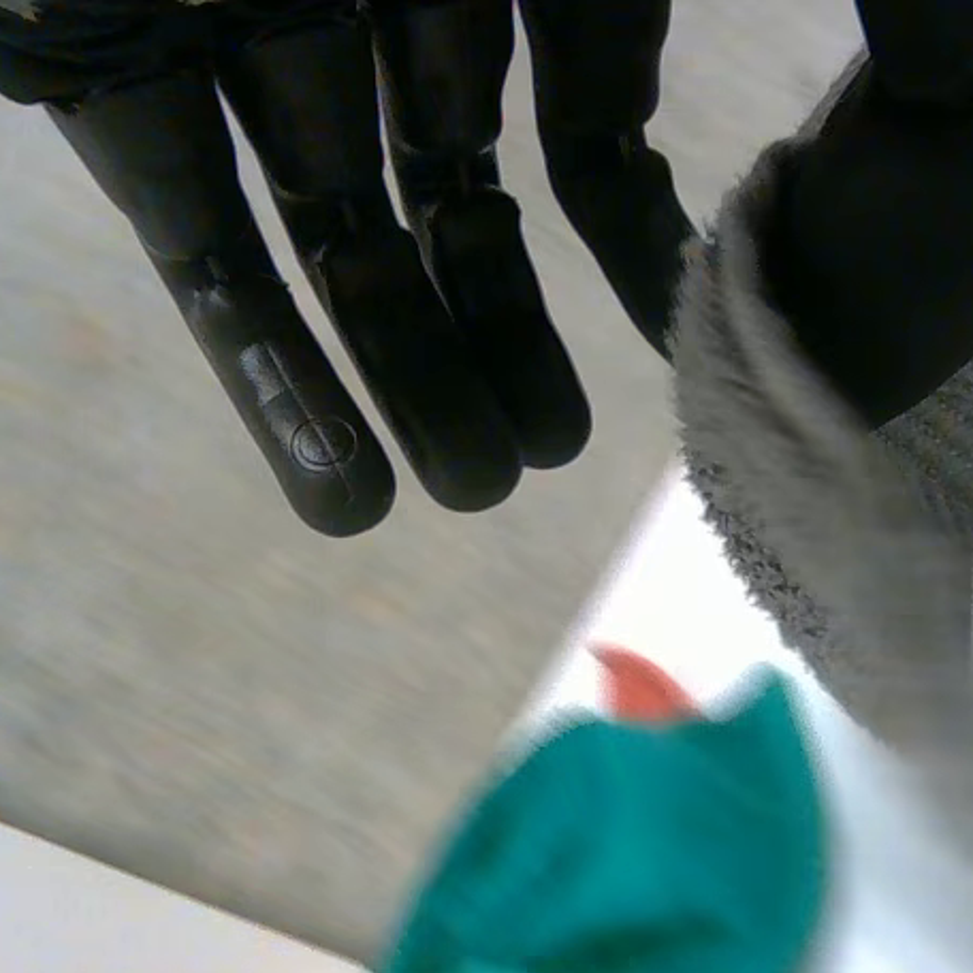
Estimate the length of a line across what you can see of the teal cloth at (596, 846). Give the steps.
True size ≈ 15.4 cm
Edges: (449, 846), (824, 846)
Apparent size = 824 - 449 = 375 px
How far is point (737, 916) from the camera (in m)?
0.276
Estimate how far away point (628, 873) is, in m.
0.294
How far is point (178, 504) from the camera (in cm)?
58.5
